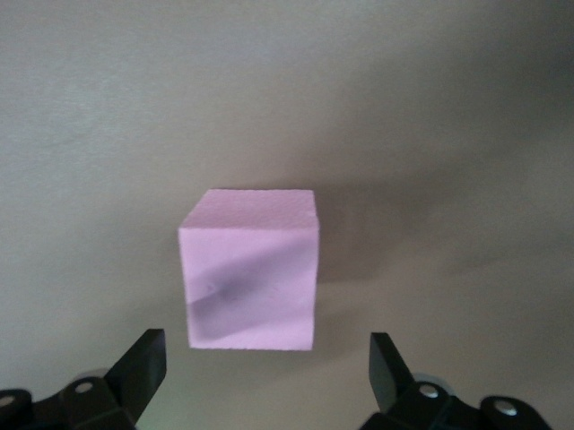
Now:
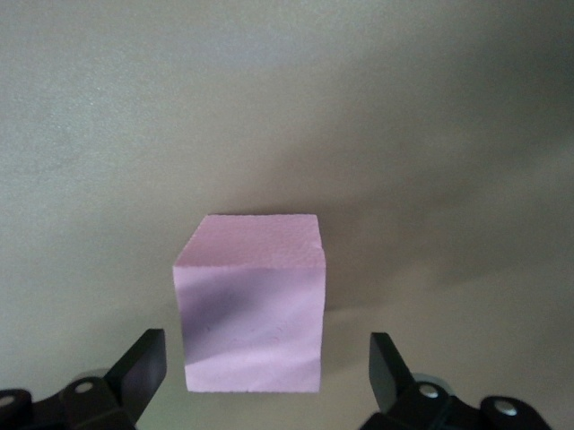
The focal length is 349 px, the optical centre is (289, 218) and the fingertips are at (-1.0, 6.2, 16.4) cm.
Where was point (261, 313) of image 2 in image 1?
[259, 273]
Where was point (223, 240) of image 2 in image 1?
[225, 209]
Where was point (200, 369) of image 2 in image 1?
[202, 326]
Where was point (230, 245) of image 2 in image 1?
[232, 212]
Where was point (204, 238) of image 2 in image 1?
[207, 207]
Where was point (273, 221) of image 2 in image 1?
[272, 195]
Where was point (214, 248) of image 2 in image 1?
[217, 215]
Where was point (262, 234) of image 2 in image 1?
[261, 204]
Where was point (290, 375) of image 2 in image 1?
[284, 334]
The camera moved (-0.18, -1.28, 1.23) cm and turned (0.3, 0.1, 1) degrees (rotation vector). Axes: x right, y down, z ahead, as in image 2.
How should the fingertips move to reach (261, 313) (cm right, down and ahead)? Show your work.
Match in image 1: (259, 273)
Lens distortion: small
Corrected for the turn = (259, 273) rotated by (-0.3, -0.1, -1) degrees = (259, 275)
Disparity in y = 275 − 313 = -38 px
Pixels from centre = 275 − 218 = 57 px
Depth = (focal length × move down − pixels from centre × move ahead) ÷ disparity = (349 × (-1.28) − 57 × 1.23) ÷ (-38) = (-446.72 − 70.11) ÷ (-38) = -516.83 ÷ (-38) = 13.6 cm
Right of the camera = (x − centre x) × depth ÷ focal length = (261 − 289) × 13.6 ÷ 349 = -1.1 cm
Down from the camera = (y − centre y) × depth ÷ focal length = (313 − 218) × 13.6 ÷ 349 = 3.7 cm
From the fingertips = (right, down, depth) − fingertips = (-1.1, 3.7, 13.6) − (-1.0, 6.2, 16.4) = (-0.1, -2.5, -2.8) cm
Between the fingers? no
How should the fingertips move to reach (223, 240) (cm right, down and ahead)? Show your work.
Match in image 1: (225, 209)
Lens distortion: small
Corrected for the turn = (225, 209) rotated by (-0.3, -0.1, -1) degrees = (224, 212)
Disparity in y = 212 − 240 = -28 px
Pixels from centre = 212 − 218 = -6 px
Depth = (focal length × move down − pixels from centre × move ahead) ÷ disparity = (349 × (-1.28) − (-6) × 1.23) ÷ (-28) = (-446.72 − (-7.38)) ÷ (-28) = -439.34 ÷ (-28) = 15.7 cm
Right of the camera = (x − centre x) × depth ÷ focal length = (223 − 289) × 15.7 ÷ 349 = -3.0 cm
Down from the camera = (y − centre y) × depth ÷ focal length = (240 − 218) × 15.7 ÷ 349 = 1.0 cm
From the fingertips = (right, down, depth) − fingertips = (-3.0, 1.0, 15.7) − (-1.0, 6.2, 16.4) = (-2.0, -5.2, -0.7) cm
Between the fingers? no
